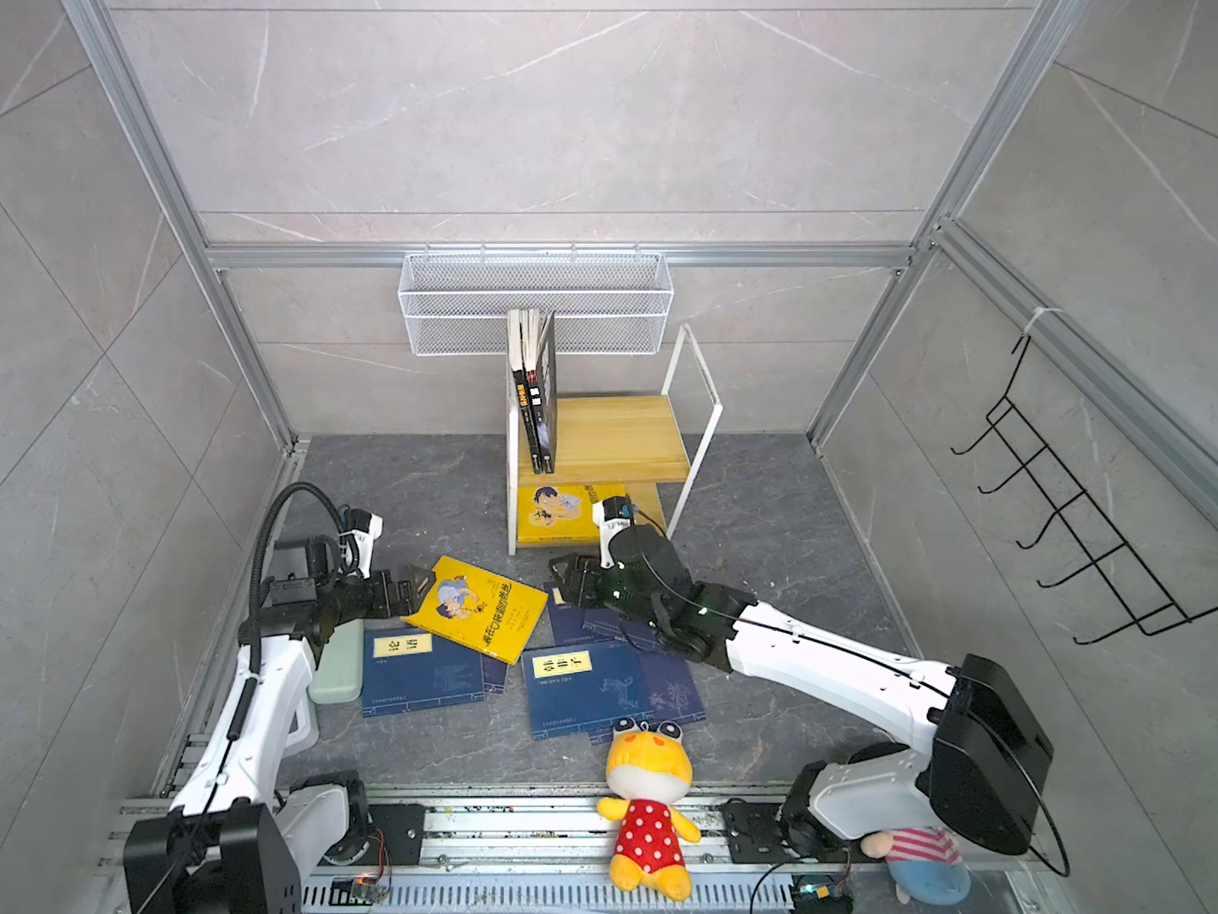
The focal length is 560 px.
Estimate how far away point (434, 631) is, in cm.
91.3
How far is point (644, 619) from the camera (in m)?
0.64
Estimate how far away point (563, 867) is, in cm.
73.1
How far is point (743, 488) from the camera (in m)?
1.15
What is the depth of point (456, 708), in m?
0.86
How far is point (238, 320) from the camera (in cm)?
102.2
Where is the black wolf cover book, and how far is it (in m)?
(550, 434), 0.839 m
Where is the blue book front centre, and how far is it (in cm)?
(582, 690), 86.7 cm
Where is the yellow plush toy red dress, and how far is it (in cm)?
(649, 765), 73.6 cm
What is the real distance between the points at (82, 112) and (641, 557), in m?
0.89
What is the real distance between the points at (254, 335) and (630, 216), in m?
0.73
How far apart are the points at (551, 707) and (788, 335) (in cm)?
82.1
